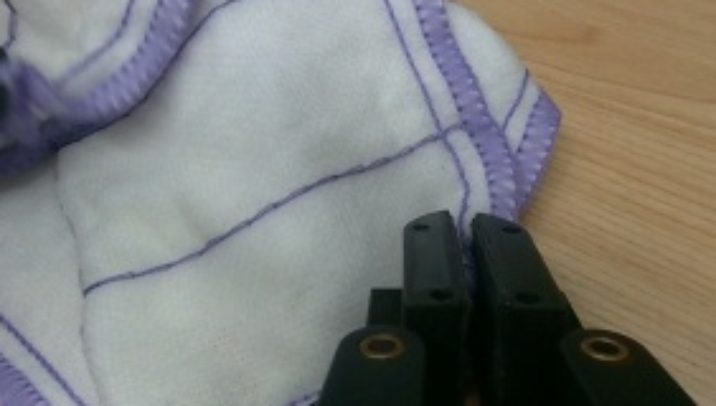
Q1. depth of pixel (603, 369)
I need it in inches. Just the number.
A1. 2.4

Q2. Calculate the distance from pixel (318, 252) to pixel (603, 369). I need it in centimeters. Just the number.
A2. 4.4

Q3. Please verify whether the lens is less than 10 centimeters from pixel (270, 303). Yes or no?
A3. yes

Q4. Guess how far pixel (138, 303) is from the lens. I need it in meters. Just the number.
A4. 0.089

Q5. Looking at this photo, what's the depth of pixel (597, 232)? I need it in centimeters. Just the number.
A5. 11.6

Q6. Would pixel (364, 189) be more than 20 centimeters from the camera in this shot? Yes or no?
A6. no

